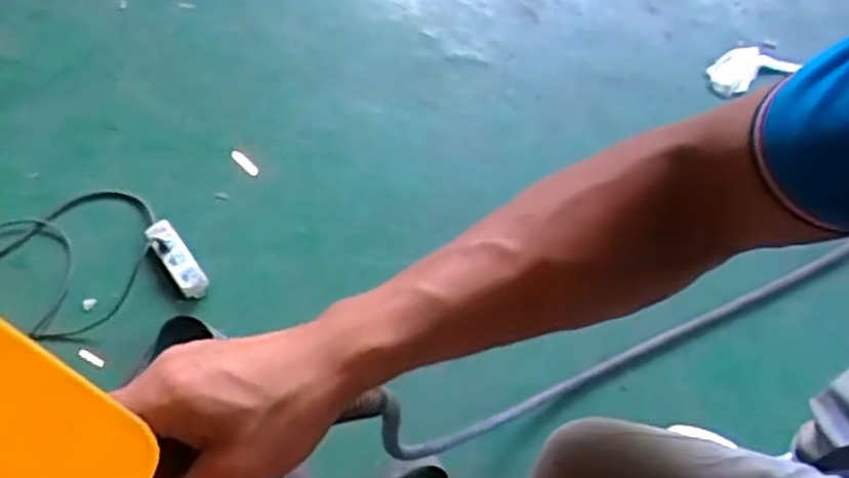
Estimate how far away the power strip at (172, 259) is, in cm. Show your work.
Edge pixels: (153, 223), (202, 297)
True size ~ 17.2 cm
Apparent size = sqrt((202 - 153)**2 + (297 - 223)**2) = 89 px
Focal length ~ 790 px
Depth = focal length * true size / apparent size = 790 * 17.2 / 89 = 152.7 cm
